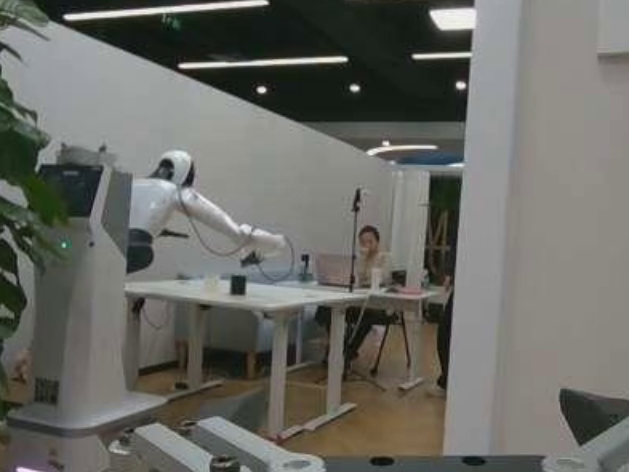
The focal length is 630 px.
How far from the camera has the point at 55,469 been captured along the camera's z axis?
2.436 metres

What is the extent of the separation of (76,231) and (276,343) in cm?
112.1

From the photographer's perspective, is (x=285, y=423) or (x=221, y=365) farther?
(x=221, y=365)

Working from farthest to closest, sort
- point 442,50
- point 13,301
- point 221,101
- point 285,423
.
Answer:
point 442,50 > point 221,101 > point 285,423 > point 13,301

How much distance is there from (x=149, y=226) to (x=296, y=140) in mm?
3441

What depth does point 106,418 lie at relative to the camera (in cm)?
255.1

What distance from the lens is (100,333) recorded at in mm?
2542

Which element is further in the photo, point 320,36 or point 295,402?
point 320,36

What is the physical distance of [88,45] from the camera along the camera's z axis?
13.562ft

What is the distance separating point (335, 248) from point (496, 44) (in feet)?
19.757

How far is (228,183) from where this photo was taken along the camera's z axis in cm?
526.4

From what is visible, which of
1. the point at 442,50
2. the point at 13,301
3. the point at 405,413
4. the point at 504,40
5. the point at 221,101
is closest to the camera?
the point at 504,40

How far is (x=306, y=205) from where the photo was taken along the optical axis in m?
6.273

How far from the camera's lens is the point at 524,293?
692 mm

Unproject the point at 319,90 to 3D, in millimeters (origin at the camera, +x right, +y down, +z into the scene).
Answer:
(66, -1622, 7098)

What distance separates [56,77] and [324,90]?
3584 millimetres

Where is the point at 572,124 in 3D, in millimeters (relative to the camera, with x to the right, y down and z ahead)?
(285, -124, 673)

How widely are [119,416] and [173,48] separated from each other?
5.918 metres

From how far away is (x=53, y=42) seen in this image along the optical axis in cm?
394.2

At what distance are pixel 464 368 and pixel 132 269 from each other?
2244mm

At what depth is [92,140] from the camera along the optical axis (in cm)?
413.8

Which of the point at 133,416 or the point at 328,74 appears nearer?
the point at 133,416

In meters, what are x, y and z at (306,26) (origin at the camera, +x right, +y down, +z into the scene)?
(-0.075, -2.309, 7.040)
